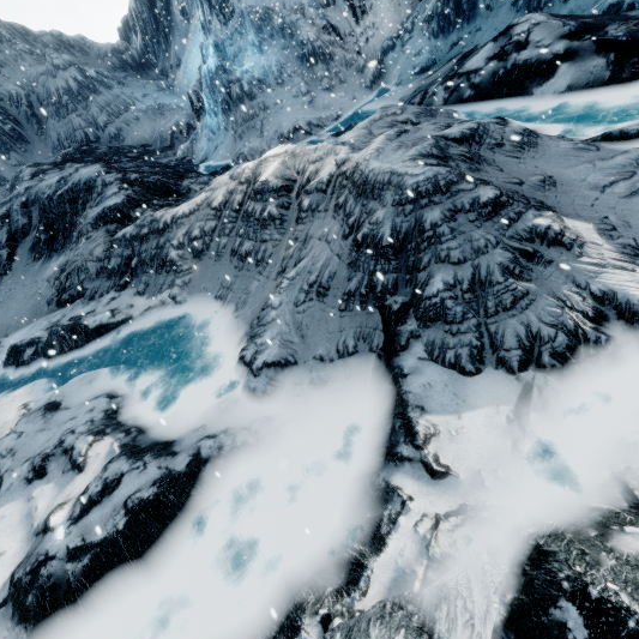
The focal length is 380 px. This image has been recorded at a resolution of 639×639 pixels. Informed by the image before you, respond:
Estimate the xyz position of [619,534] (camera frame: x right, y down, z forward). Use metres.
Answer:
(2.20, 1.57, 2.76)

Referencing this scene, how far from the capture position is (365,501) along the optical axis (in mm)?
3953

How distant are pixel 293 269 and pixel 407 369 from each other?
3.08 m

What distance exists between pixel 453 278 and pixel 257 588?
409 centimetres

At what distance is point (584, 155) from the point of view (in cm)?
626

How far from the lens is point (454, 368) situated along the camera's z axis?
4.47m

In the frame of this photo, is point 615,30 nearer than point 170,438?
No

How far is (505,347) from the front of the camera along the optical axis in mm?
4264

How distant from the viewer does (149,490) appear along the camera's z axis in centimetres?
484

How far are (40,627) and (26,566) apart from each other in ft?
2.30

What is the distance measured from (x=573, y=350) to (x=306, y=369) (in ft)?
10.9

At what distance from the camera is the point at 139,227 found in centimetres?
1091

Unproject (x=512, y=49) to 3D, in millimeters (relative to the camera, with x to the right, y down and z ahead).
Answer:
(5171, -7212, 9888)

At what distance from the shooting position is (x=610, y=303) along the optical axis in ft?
13.6

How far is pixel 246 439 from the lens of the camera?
520cm

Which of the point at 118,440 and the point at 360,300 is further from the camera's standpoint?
the point at 118,440

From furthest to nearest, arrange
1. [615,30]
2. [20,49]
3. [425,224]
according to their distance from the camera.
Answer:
[20,49] > [615,30] > [425,224]

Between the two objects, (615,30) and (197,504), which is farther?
(615,30)

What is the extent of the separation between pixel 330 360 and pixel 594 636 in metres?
3.78

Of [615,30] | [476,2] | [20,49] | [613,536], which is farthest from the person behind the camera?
[20,49]

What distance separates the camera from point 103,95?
26.6m

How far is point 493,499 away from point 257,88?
1781cm

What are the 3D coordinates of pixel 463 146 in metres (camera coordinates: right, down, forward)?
(2.60, -3.12, 6.75)
